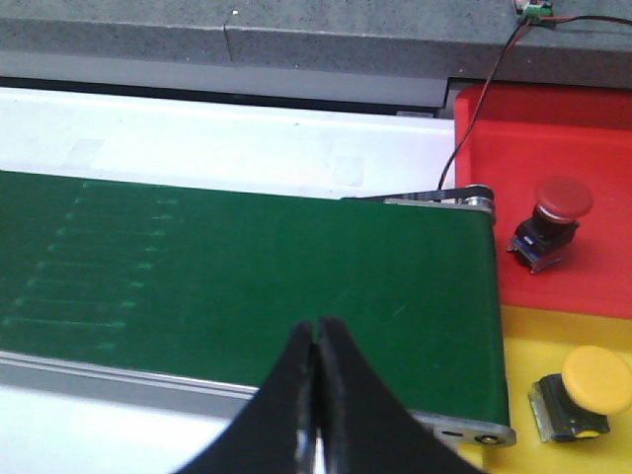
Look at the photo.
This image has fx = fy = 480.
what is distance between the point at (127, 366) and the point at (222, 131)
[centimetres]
29.7 cm

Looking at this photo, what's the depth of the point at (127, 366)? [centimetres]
29.3 cm

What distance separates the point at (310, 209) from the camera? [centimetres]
35.8 cm

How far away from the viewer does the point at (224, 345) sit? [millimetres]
297 mm

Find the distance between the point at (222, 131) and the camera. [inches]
20.6 in

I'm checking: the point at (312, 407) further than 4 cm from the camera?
yes

